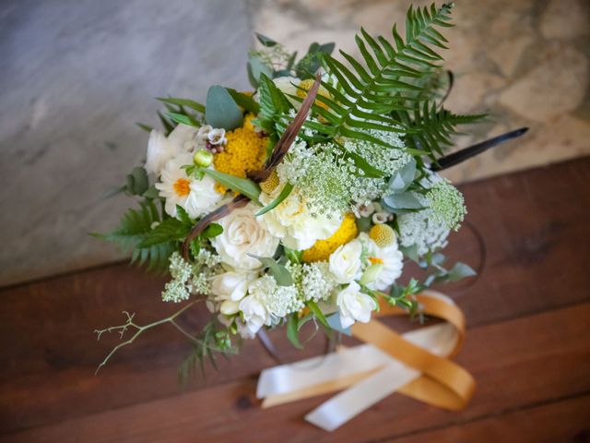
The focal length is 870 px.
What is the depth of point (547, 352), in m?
0.909
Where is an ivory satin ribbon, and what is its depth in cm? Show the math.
Location: (380, 368)
Edges: (260, 398), (459, 346)
Size in pixels = √((459 − 260)² + (398 − 346)²) = 206 px
Actual size ≈ 21.4 cm
Depth = focal length × actual size ÷ size in pixels = 870 × 21.4 ÷ 206 = 90.4 cm
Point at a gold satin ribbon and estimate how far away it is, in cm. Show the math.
Location: (431, 365)
Edges: (264, 401), (457, 351)
Size in pixels = √((457 − 264)² + (401 − 351)²) = 199 px
Actual size ≈ 20.6 cm
Depth = focal length × actual size ÷ size in pixels = 870 × 20.6 ÷ 199 = 90.1 cm
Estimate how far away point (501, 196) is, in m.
0.940
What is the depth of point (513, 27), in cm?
99.1
